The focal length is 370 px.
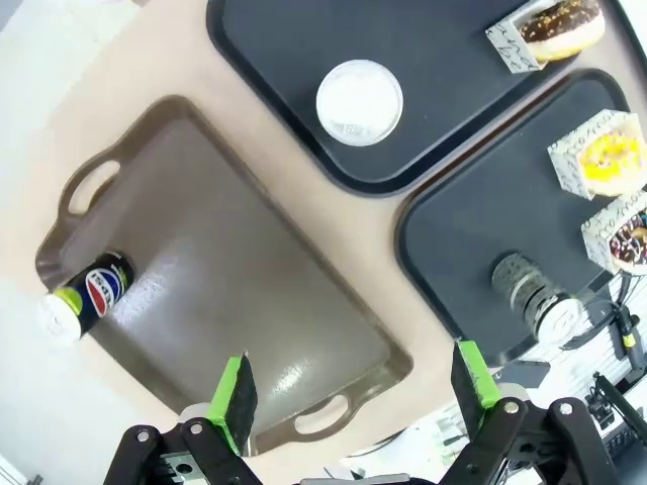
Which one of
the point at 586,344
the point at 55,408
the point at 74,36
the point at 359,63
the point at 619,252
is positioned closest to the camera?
the point at 359,63

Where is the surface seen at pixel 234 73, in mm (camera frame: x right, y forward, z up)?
(-81, 301, 158)

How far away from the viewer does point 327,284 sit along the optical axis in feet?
1.232

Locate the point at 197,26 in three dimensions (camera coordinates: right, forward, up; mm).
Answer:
(-116, 282, 204)

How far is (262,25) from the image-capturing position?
28.4 cm

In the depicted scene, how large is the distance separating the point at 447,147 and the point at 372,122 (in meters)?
0.152

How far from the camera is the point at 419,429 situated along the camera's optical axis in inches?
24.98

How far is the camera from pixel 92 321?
0.909 ft

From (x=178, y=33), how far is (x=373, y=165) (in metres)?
0.225

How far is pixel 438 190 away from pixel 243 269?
21.0cm

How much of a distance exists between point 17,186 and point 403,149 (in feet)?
1.458

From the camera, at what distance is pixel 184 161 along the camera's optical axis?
12.80 inches

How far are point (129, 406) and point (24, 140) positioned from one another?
38.6 centimetres

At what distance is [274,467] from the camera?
1.621ft

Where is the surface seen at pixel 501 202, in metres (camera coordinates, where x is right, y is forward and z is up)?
(0.186, 0.349, 0.047)

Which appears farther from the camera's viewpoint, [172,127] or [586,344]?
[586,344]

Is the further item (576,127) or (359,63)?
(576,127)

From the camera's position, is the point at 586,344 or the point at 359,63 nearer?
the point at 359,63

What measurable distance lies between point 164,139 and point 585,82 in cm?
44.8

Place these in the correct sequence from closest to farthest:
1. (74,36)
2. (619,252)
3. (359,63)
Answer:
(359,63) < (74,36) < (619,252)

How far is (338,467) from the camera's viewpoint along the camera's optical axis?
2.203 feet

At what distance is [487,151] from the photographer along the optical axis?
330mm

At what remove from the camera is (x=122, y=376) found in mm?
425
